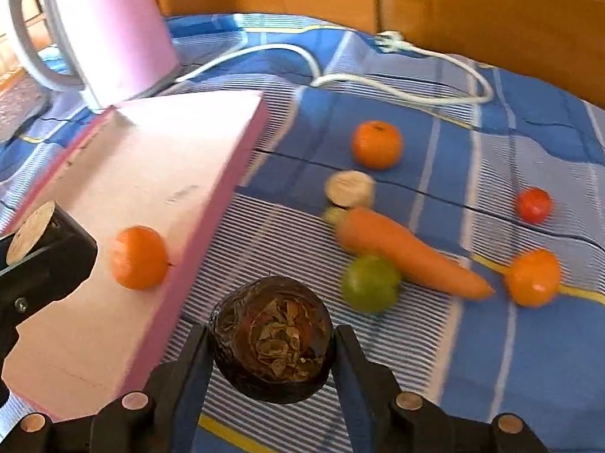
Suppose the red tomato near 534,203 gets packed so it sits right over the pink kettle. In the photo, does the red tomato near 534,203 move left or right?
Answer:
left
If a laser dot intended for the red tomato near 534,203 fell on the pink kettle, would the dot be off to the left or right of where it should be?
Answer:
left
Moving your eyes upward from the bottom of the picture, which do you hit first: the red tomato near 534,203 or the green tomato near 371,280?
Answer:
the green tomato
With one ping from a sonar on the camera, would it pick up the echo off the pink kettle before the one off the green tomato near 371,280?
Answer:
no
